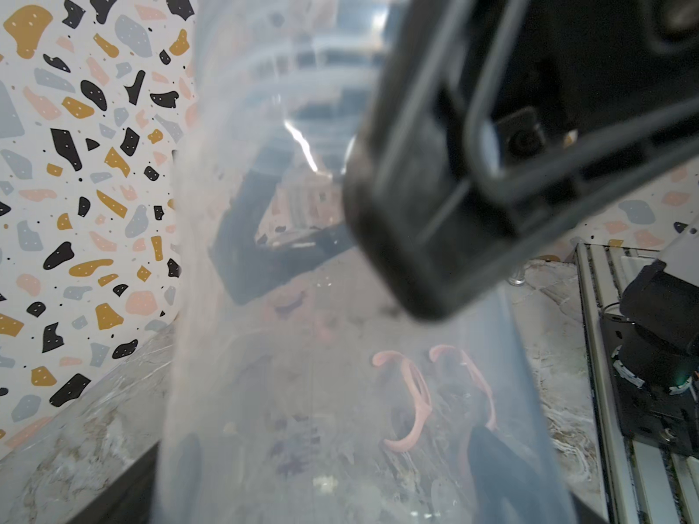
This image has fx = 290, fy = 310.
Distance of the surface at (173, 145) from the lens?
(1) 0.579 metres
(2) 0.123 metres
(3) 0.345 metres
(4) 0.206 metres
1

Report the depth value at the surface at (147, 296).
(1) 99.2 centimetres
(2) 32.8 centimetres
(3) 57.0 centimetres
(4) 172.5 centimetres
3

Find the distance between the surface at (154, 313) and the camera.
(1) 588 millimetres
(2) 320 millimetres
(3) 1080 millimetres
1

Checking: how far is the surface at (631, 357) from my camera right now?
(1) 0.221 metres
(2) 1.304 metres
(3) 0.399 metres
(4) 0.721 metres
3

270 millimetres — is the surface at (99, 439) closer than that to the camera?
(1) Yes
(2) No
2

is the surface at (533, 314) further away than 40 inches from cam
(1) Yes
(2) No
2

